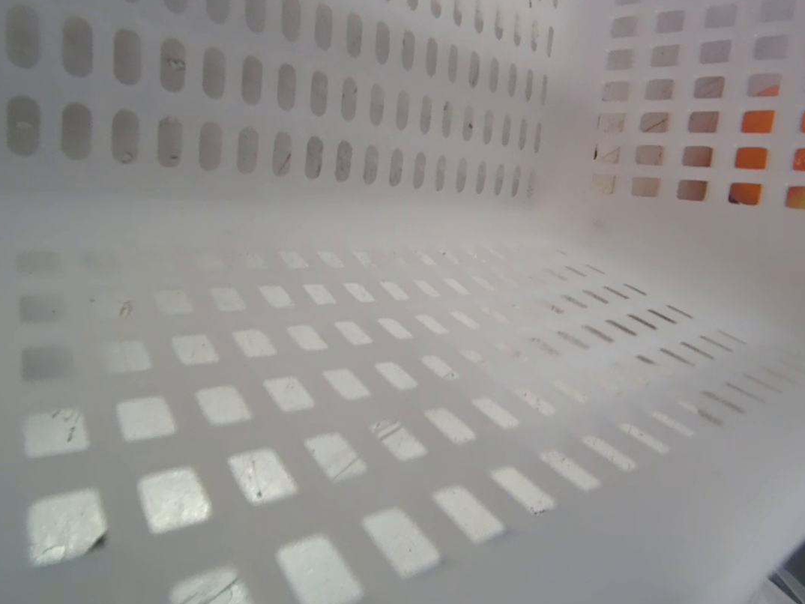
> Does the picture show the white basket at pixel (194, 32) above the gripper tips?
yes
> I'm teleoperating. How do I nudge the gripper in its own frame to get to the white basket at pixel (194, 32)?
1.2 in left, 3.1 in up, 2.5 in forward
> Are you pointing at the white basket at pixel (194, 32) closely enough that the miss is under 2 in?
no
